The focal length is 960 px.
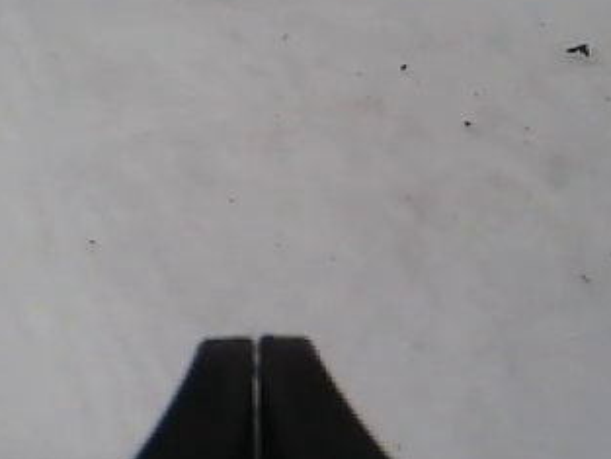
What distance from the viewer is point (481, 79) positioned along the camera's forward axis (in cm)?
33.6

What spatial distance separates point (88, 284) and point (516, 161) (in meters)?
0.141

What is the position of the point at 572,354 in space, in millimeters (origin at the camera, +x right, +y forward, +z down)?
(69, 261, 32)

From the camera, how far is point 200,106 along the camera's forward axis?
30.4 cm

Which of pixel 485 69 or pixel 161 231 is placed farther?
pixel 485 69

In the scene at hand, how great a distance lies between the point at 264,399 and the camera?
102 mm

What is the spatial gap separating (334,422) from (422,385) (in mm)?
155

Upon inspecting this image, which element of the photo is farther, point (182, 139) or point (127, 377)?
point (182, 139)

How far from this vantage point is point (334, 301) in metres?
0.260

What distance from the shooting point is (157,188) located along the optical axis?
0.912ft

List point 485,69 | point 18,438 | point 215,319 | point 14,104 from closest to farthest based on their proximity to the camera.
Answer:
point 18,438 < point 215,319 < point 14,104 < point 485,69

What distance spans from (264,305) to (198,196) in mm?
42

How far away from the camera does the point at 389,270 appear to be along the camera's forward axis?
10.65 inches

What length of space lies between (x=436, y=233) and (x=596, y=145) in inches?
2.91

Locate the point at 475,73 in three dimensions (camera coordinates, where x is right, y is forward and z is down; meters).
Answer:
(0.059, 0.337, -0.055)

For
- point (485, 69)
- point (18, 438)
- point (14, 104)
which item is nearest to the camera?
point (18, 438)

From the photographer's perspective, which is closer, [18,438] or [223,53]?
[18,438]

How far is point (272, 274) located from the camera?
263 millimetres

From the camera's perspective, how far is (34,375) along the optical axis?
0.760 ft

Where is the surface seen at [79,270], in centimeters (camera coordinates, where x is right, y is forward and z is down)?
(-6.0, 25.4, 1.1)

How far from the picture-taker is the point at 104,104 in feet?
0.979

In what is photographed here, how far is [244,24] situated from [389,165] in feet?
0.266
